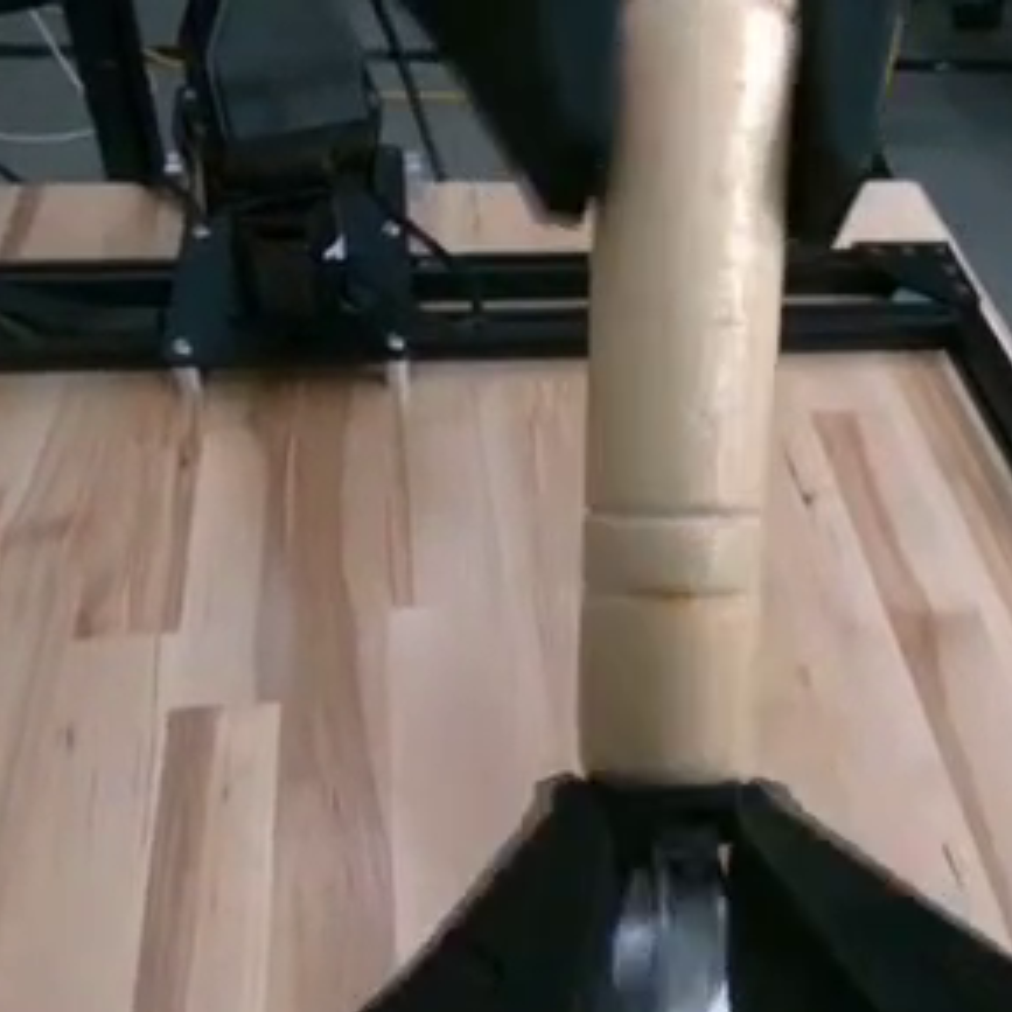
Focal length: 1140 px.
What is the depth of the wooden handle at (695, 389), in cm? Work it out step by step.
Real span ≈ 1.6 cm
Opposite edges: (588, 383), (770, 394)
Span in the image = √((770 − 588)² + (394 − 383)²) = 182 px
Depth = focal length × real span ÷ span in the image = 1140 × 1.6 ÷ 182 = 10.0 cm
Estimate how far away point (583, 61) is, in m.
0.090
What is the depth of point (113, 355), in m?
0.579
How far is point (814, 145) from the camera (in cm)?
9.5
